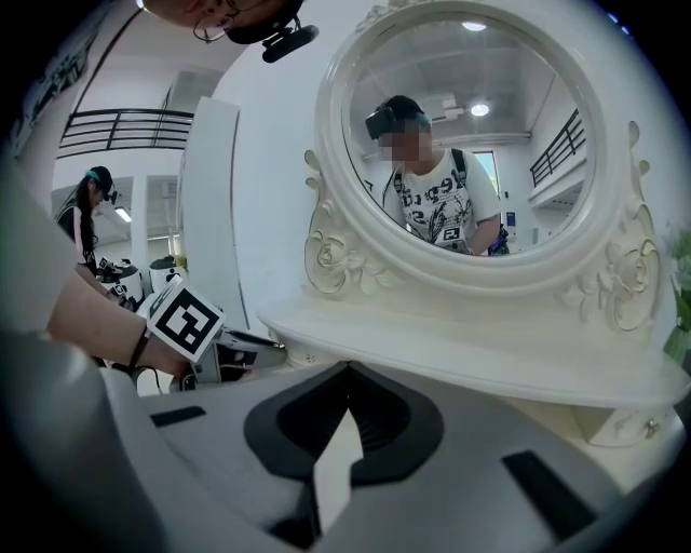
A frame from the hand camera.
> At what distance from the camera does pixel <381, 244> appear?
24.0 cm
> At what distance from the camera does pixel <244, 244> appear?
68.7 cm
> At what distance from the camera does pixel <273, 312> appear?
29.3 cm
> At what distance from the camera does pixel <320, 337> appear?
20.4 cm
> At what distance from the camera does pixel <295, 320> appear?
25.6 cm
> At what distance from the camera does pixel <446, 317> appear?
21.4 cm
